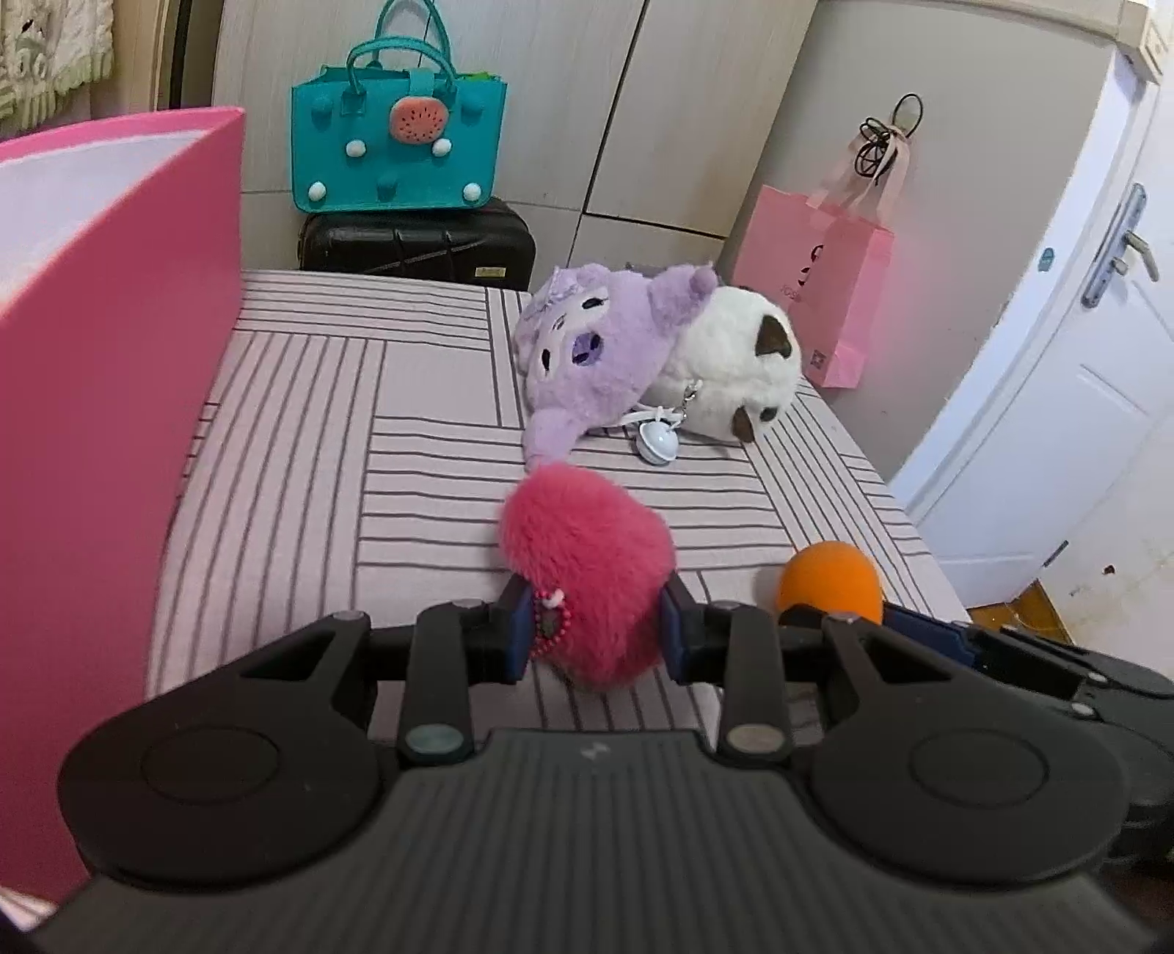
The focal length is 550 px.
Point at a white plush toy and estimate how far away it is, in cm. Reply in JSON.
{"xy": [743, 356], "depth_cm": 23.0}
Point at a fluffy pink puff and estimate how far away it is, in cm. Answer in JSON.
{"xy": [577, 534], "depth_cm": 14.0}
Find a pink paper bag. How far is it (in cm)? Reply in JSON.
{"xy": [808, 253], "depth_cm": 80.6}
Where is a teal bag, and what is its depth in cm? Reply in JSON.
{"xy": [376, 137], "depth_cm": 61.3}
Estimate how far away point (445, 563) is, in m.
0.178
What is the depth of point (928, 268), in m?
0.650
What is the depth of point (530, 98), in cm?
79.4
